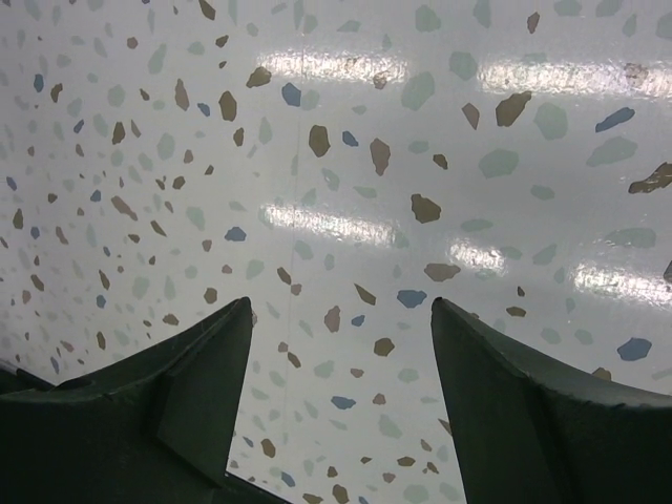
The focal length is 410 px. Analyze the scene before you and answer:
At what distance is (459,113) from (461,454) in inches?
6.66

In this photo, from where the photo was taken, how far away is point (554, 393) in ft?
0.217

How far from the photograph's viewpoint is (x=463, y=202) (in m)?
0.229

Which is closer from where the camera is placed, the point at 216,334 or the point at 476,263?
the point at 216,334

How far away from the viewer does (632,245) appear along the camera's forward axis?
202 mm

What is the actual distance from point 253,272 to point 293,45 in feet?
0.504

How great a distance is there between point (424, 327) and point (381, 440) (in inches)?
3.93

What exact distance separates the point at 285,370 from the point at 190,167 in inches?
6.59

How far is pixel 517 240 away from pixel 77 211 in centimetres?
36.6

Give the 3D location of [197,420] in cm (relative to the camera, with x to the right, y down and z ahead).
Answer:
(-3.4, 3.7, 9.5)

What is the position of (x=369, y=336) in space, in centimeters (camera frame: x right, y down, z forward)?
(1.7, 5.2, 27.9)

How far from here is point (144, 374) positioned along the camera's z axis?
0.262 ft

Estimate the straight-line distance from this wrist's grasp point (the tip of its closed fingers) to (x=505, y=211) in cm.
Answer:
12.2

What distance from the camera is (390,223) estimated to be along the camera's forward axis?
9.86 inches

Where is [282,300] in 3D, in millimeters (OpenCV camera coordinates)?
(-45, 31, 300)

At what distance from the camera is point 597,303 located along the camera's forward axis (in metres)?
0.216

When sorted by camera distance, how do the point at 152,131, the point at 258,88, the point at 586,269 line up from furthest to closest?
the point at 152,131, the point at 258,88, the point at 586,269

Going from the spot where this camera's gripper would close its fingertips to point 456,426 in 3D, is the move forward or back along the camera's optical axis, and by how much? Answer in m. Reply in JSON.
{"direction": "back", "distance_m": 0.031}

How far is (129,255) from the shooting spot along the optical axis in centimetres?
35.5

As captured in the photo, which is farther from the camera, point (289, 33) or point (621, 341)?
point (289, 33)

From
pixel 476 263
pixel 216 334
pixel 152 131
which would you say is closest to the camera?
pixel 216 334

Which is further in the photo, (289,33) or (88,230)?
(88,230)

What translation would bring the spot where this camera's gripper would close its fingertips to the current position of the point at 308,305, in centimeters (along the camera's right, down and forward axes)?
(-2.4, 1.5, 14.3)

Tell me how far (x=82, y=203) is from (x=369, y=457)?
323 mm

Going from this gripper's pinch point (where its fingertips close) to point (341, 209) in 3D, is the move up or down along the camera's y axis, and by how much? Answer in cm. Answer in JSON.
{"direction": "up", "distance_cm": 4.9}

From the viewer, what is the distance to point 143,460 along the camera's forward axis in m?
0.070

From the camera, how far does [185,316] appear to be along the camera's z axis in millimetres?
348
